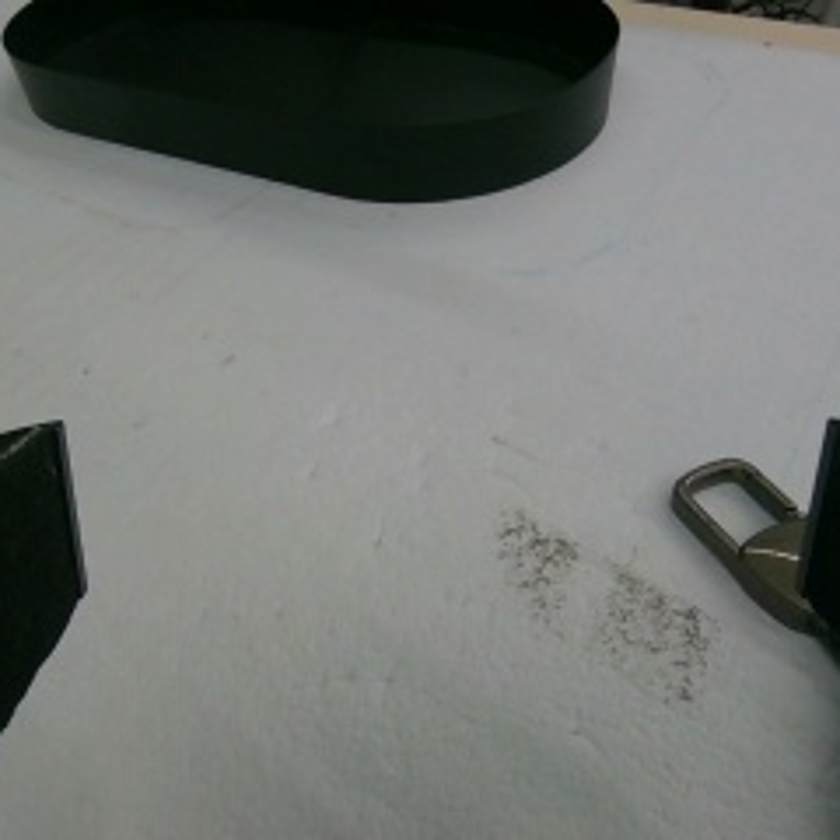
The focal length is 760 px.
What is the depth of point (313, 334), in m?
0.233
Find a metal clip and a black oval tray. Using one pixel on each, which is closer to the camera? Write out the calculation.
Metal clip: at (761, 561), depth ≈ 16.0 cm
Black oval tray: at (379, 99), depth ≈ 33.6 cm
Comparison: 16.0 < 33.6
Closer: metal clip
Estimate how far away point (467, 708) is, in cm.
15.1
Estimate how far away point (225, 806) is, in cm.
14.3
